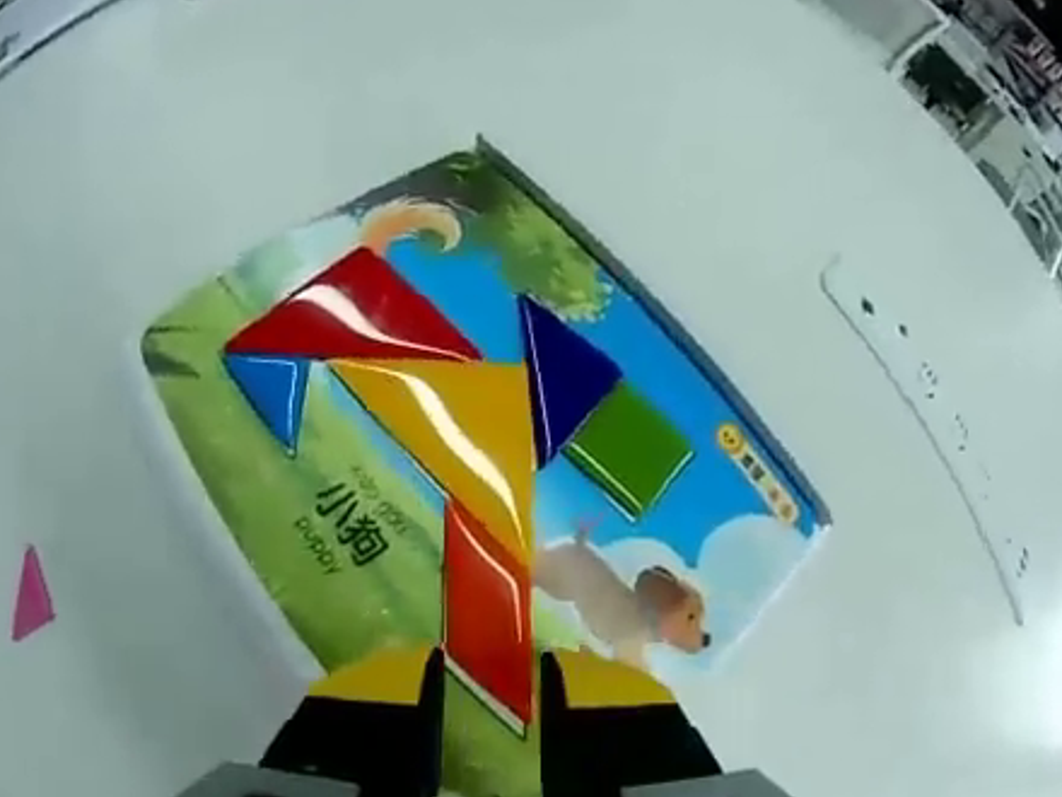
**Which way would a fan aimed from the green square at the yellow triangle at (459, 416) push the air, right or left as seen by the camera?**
left

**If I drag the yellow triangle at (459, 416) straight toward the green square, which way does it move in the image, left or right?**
right

